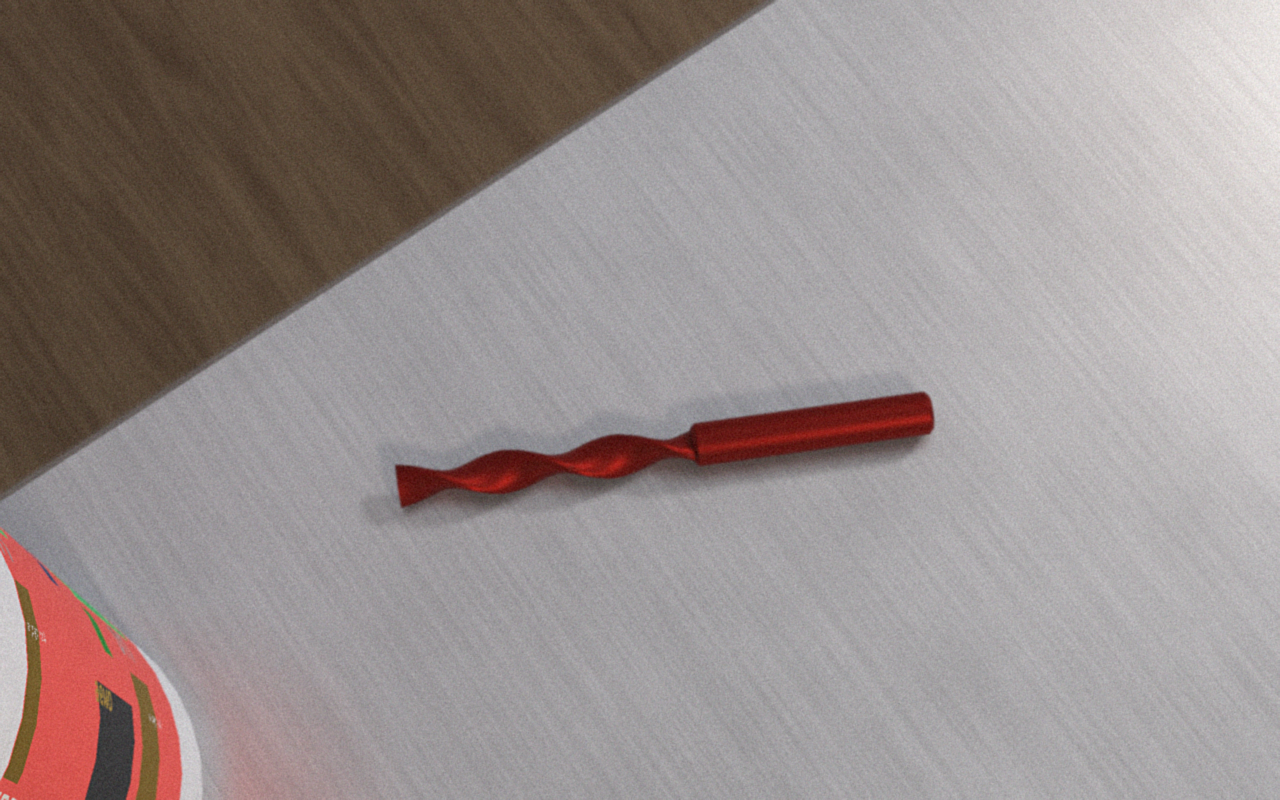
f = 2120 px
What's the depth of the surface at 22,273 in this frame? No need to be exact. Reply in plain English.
The surface at 22,273 is at a depth of 110cm.

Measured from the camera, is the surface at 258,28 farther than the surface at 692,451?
Yes

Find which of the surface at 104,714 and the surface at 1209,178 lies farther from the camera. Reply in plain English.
Measured from the camera, the farther of the surface at 104,714 and the surface at 1209,178 is the surface at 1209,178.

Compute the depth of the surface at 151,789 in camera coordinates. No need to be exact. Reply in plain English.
The distance between the lens and the surface at 151,789 is 30cm.

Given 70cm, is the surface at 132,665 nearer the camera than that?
Yes

